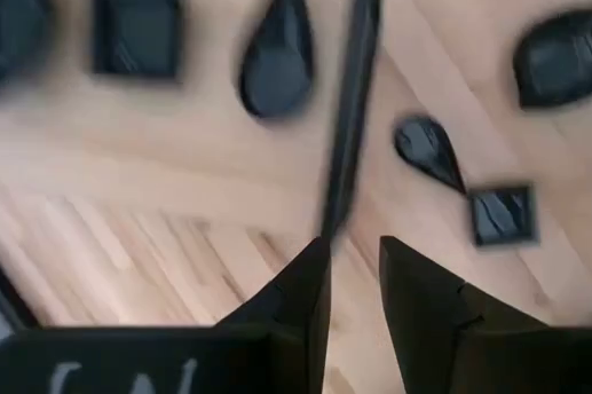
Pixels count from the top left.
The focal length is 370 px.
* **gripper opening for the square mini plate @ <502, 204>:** 61 millimeters
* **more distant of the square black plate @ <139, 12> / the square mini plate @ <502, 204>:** the square mini plate
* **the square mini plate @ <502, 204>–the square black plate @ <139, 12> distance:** 344 millimeters
